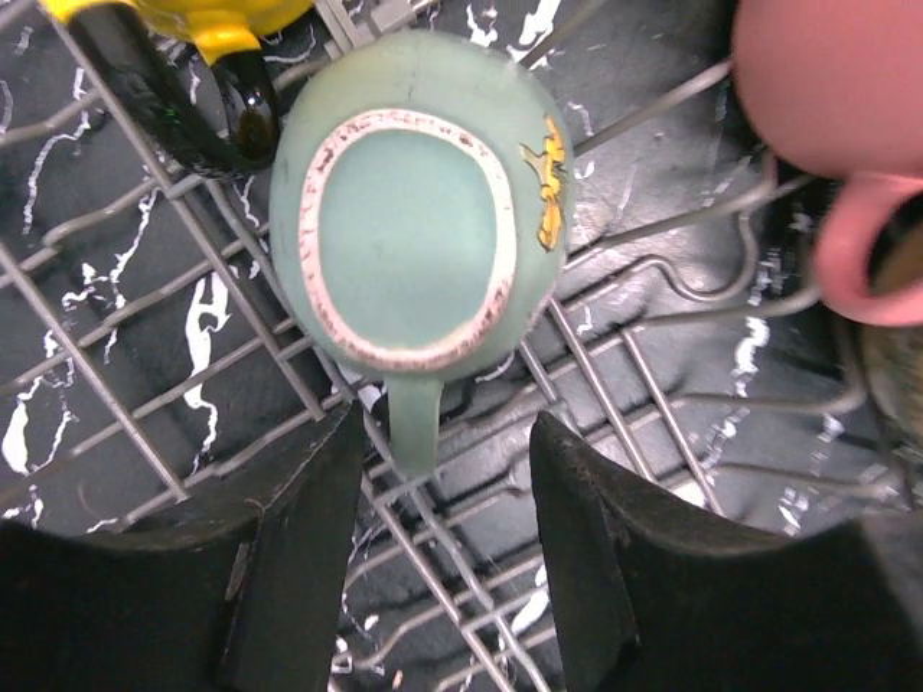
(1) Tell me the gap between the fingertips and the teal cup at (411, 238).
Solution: 6.0 cm
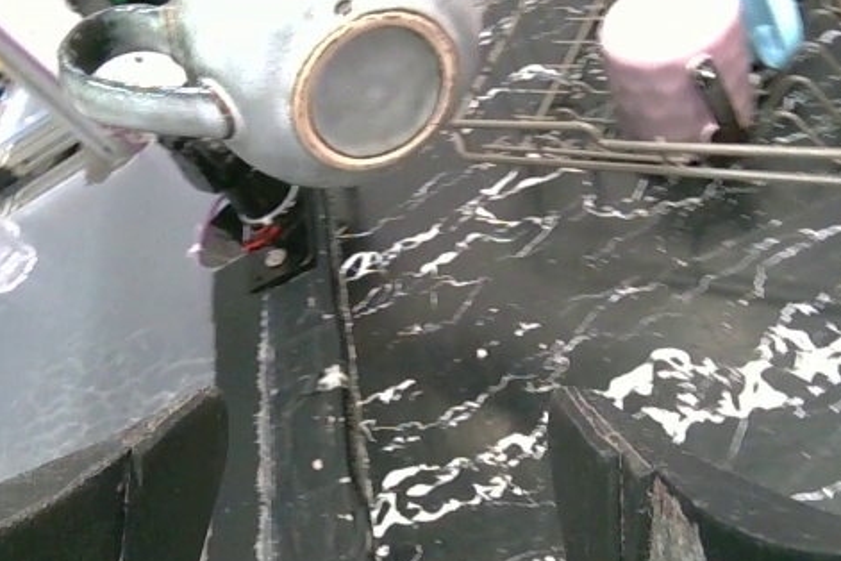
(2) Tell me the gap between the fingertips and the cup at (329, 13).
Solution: 11.2 cm
